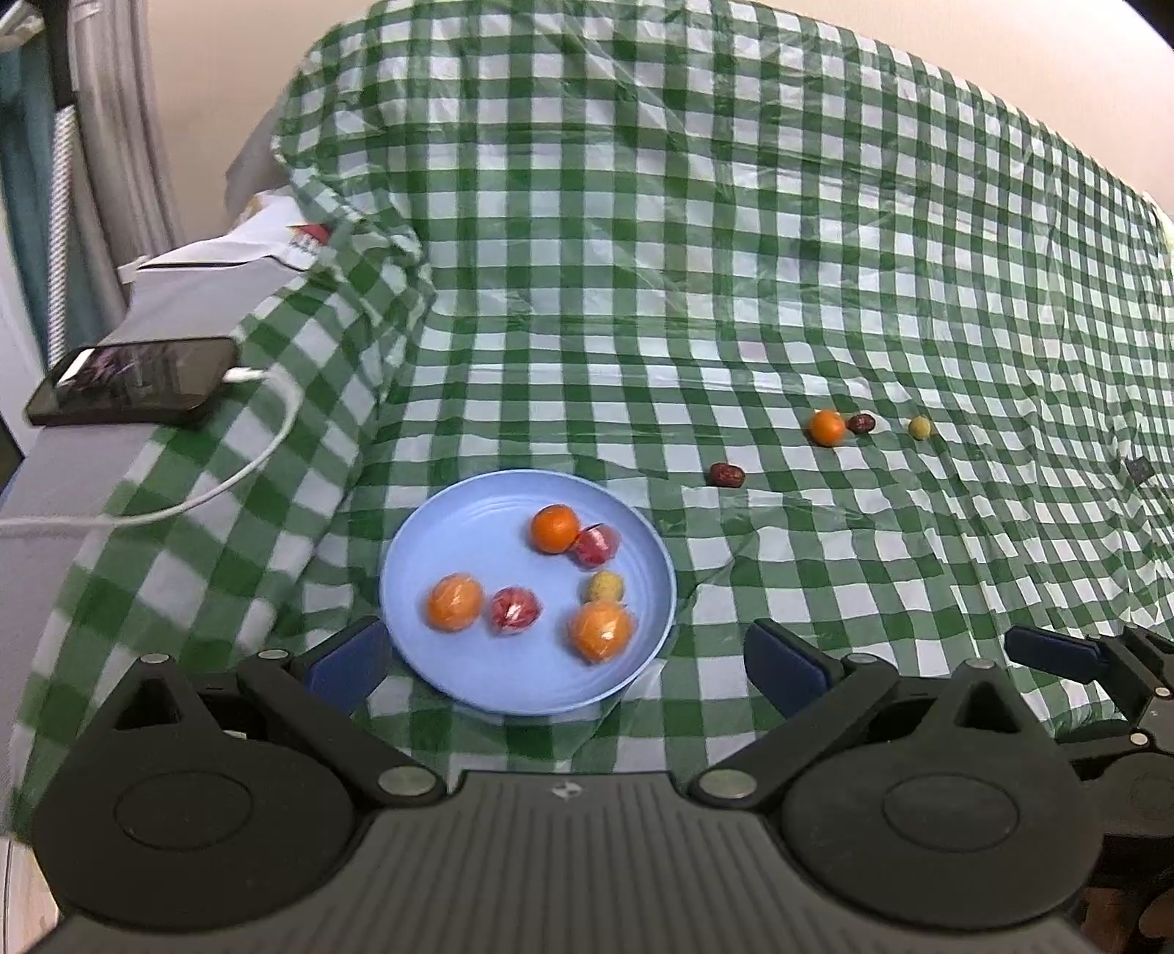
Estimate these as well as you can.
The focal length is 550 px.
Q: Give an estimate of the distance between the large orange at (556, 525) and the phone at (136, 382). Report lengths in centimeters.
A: 30.7
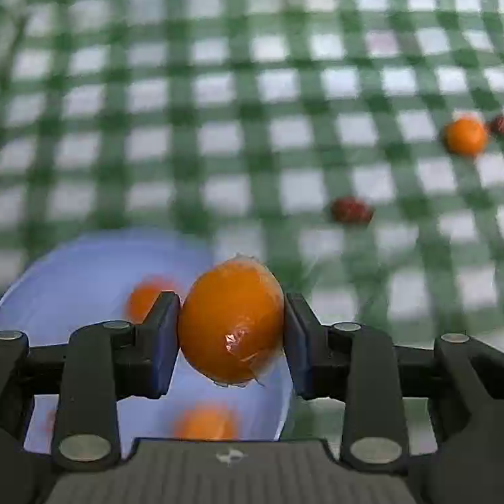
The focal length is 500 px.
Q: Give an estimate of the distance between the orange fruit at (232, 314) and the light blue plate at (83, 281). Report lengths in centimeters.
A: 22.4
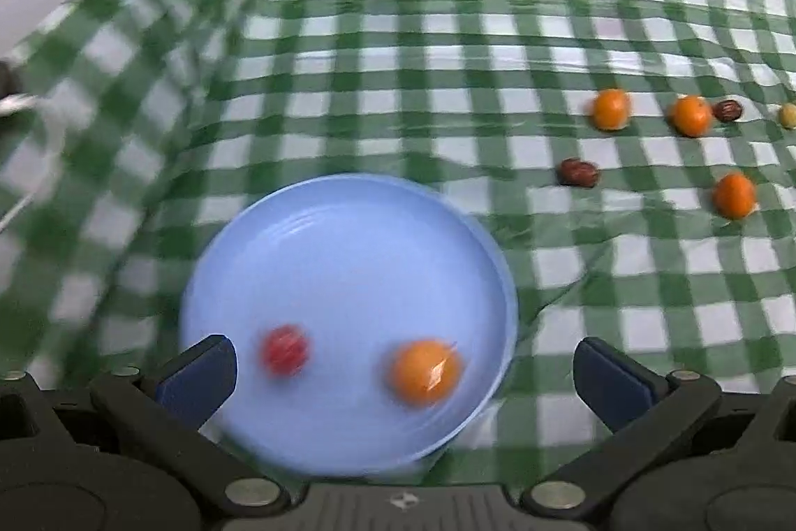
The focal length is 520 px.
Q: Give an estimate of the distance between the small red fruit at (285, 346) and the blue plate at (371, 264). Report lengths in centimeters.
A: 8.4
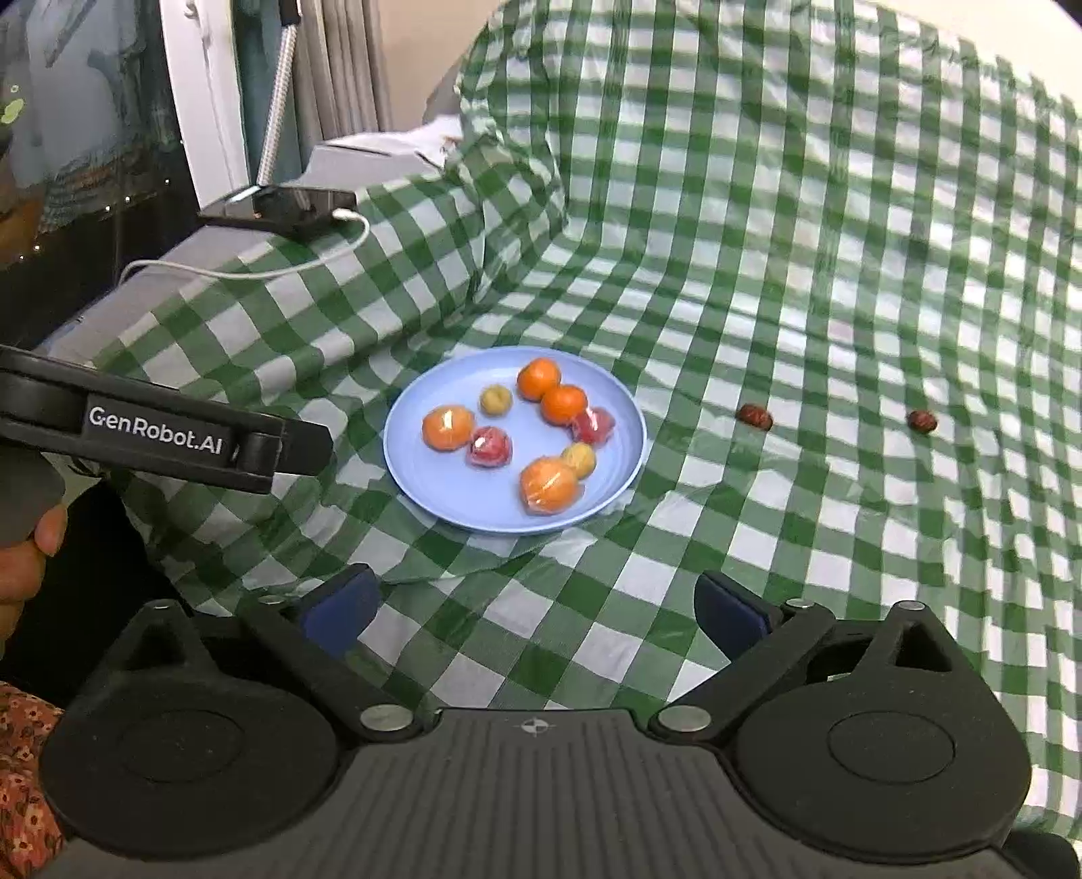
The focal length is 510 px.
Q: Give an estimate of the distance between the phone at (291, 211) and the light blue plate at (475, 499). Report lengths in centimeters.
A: 29.0
